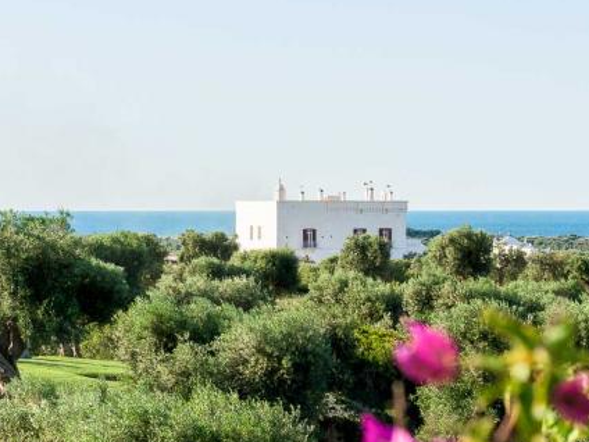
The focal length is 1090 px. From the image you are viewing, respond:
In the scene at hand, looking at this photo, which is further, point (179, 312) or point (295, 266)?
point (295, 266)

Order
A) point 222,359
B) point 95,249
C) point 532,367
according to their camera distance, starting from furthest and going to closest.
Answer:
point 95,249 → point 222,359 → point 532,367

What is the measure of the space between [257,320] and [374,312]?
9.48m

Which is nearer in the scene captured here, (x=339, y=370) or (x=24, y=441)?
(x=24, y=441)

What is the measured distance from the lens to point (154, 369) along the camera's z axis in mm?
22053

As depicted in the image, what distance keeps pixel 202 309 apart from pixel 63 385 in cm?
505

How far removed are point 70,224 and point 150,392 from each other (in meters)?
10.5

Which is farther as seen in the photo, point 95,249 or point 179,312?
point 95,249

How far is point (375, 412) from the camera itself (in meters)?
25.5

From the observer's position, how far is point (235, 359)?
2207 cm

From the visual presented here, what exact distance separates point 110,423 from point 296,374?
26.0 ft

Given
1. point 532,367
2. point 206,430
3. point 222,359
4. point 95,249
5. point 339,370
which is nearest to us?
point 532,367

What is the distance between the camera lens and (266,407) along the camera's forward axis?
17.7 meters

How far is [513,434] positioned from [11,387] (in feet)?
59.8

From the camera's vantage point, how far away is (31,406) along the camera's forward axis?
17061 mm

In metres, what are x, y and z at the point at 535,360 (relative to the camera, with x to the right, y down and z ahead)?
(0.36, 0.21, 1.60)

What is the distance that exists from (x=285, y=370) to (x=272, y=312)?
224 inches

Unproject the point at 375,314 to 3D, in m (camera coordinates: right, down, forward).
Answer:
(2.39, 2.76, 31.90)

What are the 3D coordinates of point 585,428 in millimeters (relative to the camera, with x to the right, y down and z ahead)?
(600, 429, 2210)

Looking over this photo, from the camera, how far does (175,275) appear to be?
1853 inches

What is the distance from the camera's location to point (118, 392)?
17503mm

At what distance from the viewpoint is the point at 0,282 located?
25.1 m

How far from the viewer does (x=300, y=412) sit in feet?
73.2
